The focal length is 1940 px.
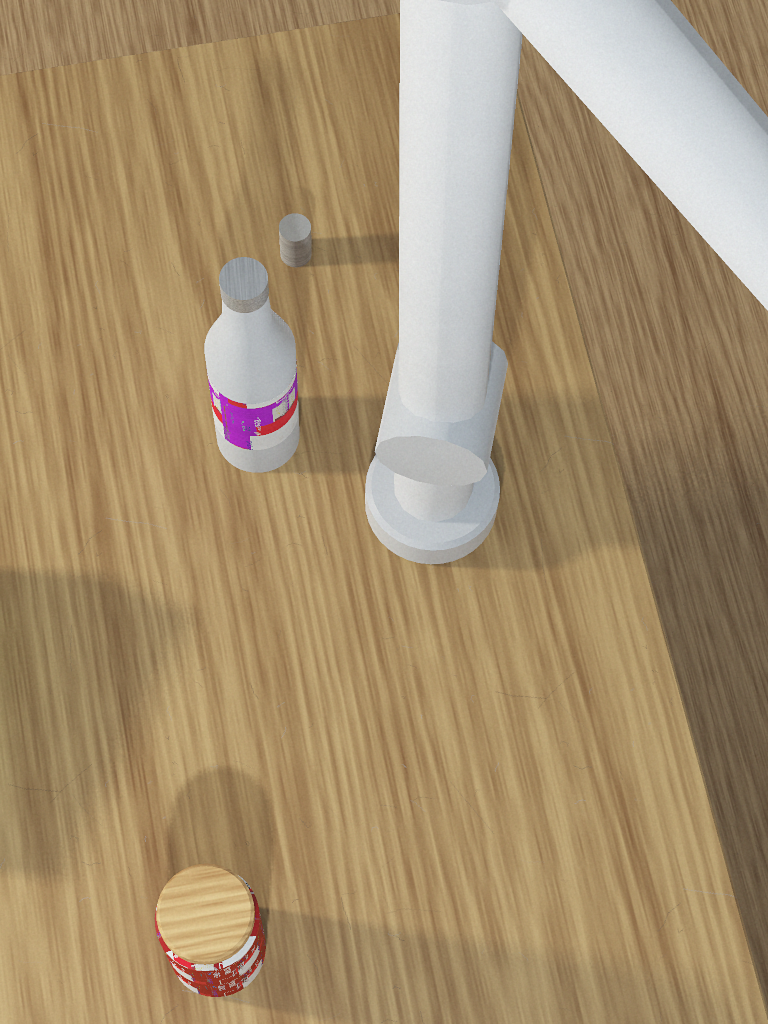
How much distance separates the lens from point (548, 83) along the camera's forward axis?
2602 mm

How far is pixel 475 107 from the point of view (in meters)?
0.88

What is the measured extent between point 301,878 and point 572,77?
0.65 meters

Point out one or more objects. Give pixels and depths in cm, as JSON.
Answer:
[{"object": "cylinder", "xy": [295, 240], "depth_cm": 142.2}, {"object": "bottle", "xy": [252, 372], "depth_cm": 125.4}]

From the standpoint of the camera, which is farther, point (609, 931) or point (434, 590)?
point (434, 590)

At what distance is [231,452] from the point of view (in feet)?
4.51

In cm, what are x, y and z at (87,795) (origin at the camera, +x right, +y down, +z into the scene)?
(-19.9, 19.0, 130.1)

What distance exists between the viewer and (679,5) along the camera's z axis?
2.65 metres

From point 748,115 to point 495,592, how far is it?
0.59 m

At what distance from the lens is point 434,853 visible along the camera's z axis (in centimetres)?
129.1

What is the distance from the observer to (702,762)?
7.389 ft

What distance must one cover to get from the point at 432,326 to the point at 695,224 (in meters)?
0.26

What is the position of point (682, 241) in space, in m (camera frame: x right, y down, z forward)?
(0.387, -0.350, 2.514)

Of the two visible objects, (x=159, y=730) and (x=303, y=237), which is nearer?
(x=159, y=730)

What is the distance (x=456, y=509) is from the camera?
1.34m

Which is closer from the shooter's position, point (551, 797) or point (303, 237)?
point (551, 797)

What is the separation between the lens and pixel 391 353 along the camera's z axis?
1431mm

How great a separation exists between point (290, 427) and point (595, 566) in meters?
0.24
